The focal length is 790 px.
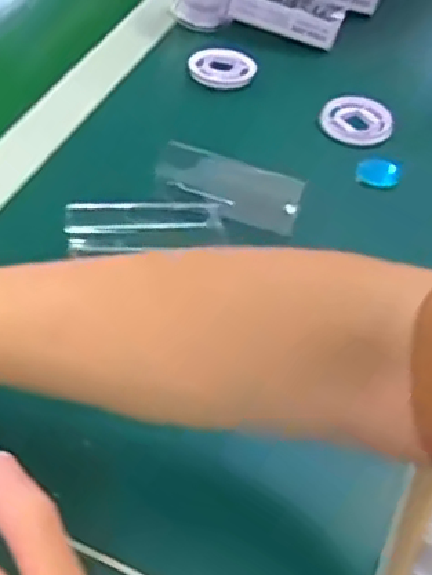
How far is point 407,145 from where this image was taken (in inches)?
31.43

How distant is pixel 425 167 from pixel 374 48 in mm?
127

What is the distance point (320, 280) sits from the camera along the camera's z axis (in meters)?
0.313

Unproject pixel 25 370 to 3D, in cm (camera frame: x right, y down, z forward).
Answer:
(-8.4, 3.6, 34.0)

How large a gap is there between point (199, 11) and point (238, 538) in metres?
0.453

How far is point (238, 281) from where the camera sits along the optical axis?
317 millimetres

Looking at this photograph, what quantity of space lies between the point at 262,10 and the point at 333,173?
0.597 feet

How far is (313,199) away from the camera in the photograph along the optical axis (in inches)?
31.79

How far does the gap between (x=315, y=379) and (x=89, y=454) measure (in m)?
0.182

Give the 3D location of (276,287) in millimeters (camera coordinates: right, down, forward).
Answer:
(23, 0, 314)

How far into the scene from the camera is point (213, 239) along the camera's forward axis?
49.2cm

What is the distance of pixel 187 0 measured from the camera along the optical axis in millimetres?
687

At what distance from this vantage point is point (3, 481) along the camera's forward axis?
0.933 feet

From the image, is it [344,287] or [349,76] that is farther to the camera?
[349,76]

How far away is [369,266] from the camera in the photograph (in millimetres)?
320

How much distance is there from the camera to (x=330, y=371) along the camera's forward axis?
0.313 metres

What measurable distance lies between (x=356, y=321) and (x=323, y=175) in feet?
1.666

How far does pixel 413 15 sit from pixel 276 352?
568 millimetres

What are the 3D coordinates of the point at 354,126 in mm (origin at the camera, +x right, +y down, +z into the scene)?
(106, -125, 627)

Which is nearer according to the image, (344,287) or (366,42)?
(344,287)
